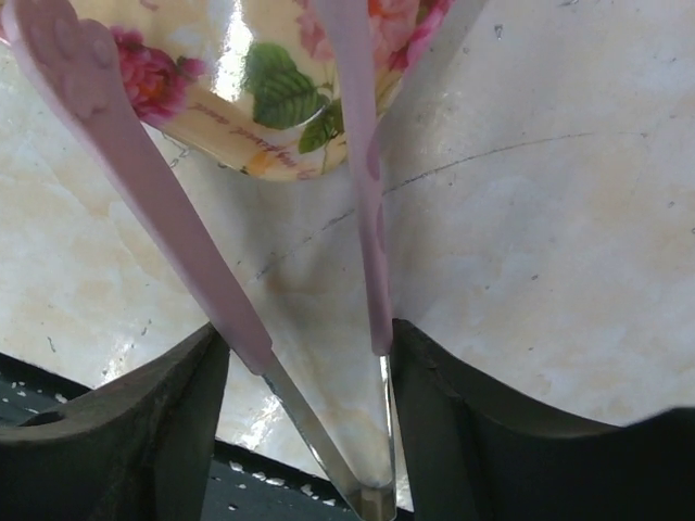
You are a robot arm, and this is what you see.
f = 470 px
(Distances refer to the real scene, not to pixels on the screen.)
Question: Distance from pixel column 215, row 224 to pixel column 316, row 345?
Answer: It's about 52 mm.

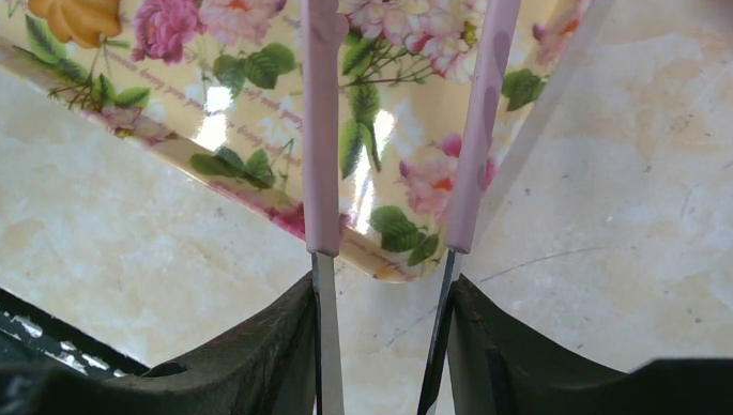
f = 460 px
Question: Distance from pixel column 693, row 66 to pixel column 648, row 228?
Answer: It's about 69 mm.

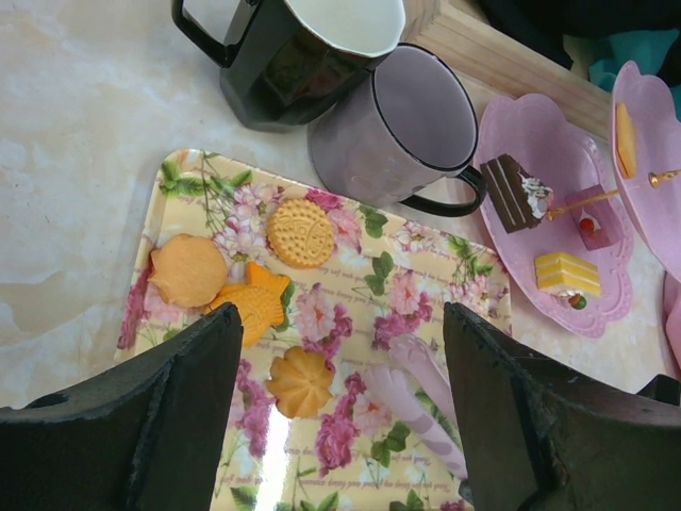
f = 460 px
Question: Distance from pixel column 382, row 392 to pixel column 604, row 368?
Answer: It's about 292 mm.

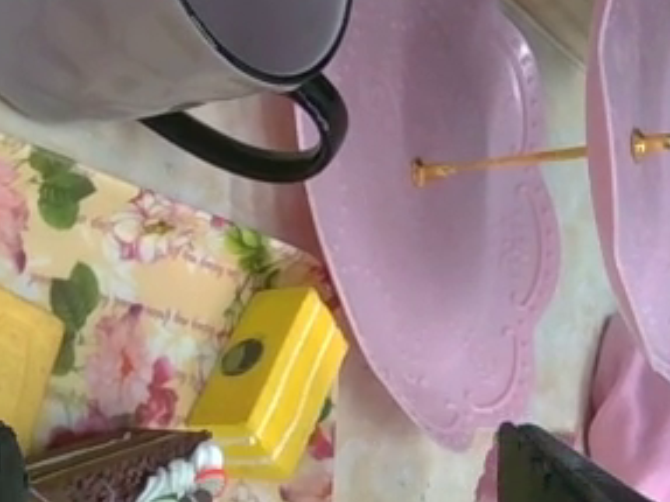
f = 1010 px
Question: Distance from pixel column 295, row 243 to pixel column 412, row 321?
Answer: It's about 85 mm.

